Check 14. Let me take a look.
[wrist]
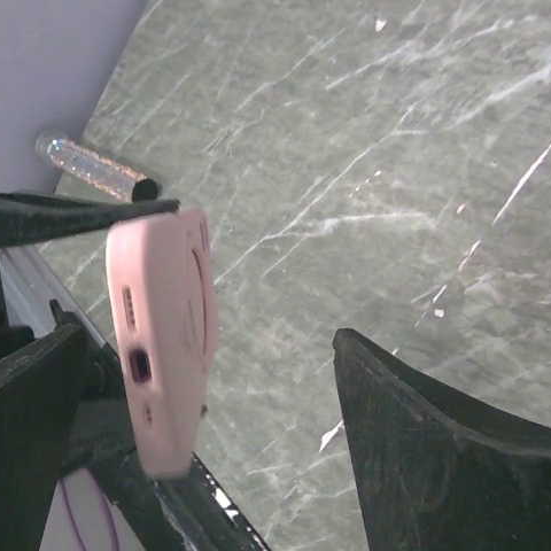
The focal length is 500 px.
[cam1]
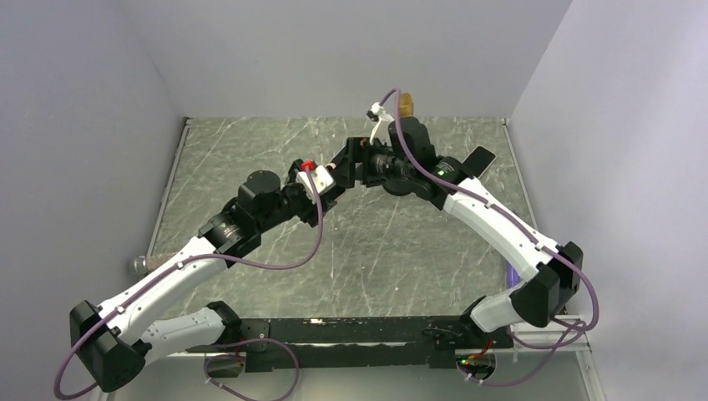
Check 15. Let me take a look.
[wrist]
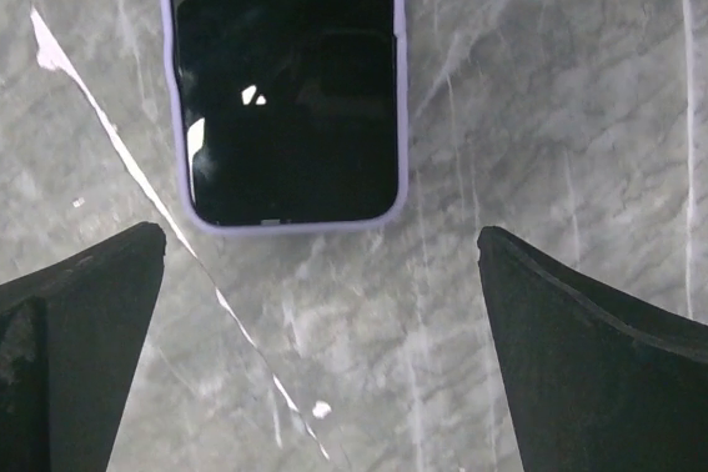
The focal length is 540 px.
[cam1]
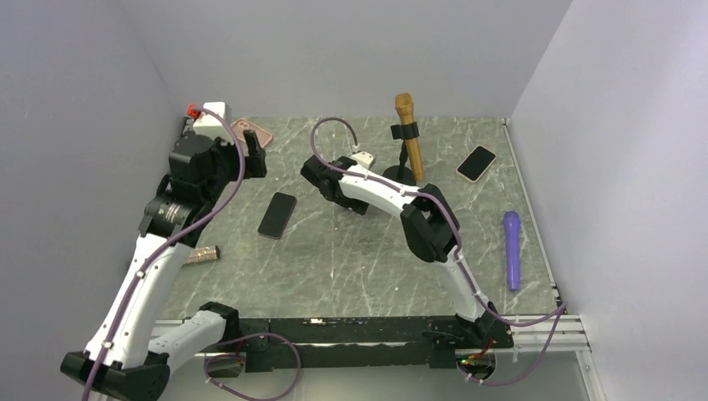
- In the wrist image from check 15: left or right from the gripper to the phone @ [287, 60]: left
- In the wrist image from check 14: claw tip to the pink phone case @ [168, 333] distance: 0.6 inches
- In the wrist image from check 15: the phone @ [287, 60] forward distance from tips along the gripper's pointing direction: 2.3 inches
